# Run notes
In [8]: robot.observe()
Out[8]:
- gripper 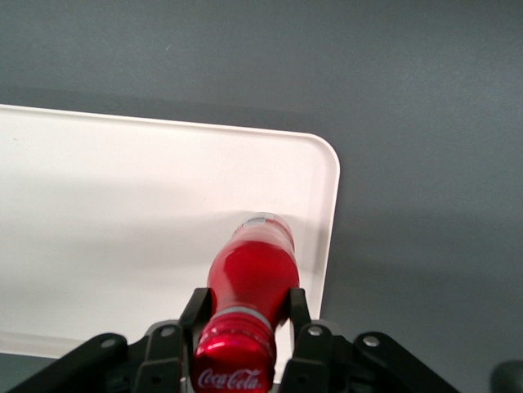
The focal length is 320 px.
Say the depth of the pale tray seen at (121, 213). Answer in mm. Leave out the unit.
324

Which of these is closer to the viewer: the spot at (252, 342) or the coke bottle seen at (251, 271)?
spot at (252, 342)

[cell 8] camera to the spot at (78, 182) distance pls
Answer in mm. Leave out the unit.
319

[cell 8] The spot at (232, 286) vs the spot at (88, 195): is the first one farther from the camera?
No

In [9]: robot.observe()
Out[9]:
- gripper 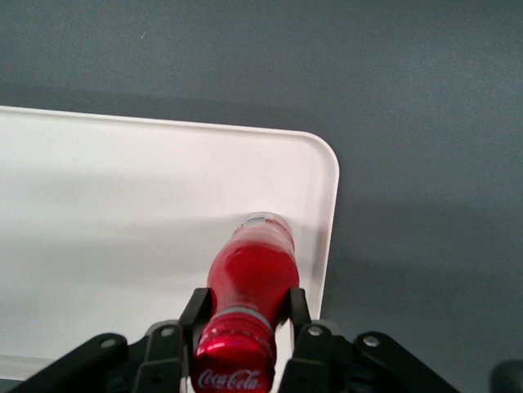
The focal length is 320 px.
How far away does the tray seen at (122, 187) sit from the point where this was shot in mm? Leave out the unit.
282

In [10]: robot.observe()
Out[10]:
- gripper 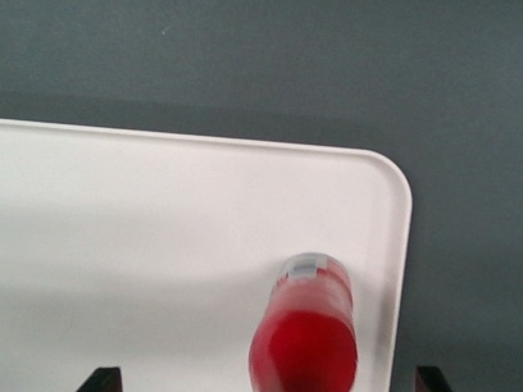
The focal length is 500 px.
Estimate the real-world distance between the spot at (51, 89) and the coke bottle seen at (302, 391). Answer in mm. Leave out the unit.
263

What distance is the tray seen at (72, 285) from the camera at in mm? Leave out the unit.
358

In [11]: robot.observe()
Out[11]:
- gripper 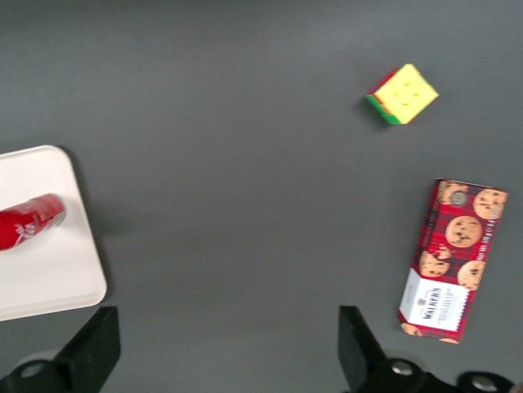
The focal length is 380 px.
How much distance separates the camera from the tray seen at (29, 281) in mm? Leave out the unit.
610

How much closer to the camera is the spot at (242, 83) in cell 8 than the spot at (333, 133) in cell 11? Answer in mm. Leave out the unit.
258

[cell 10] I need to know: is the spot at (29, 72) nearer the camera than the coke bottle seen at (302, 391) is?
No

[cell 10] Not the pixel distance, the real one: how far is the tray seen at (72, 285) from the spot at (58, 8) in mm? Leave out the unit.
188

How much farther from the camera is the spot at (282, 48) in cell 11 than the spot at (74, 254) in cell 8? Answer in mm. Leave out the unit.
195

